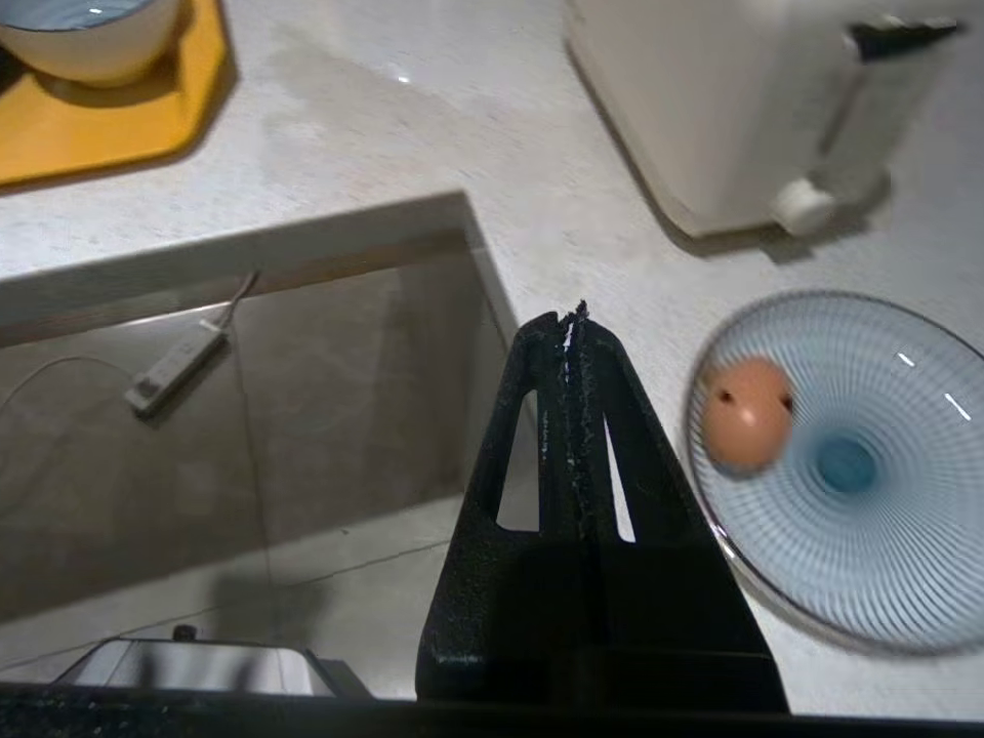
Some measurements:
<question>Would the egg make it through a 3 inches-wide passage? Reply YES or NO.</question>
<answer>YES.</answer>
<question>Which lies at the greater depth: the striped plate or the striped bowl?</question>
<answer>The striped bowl.</answer>
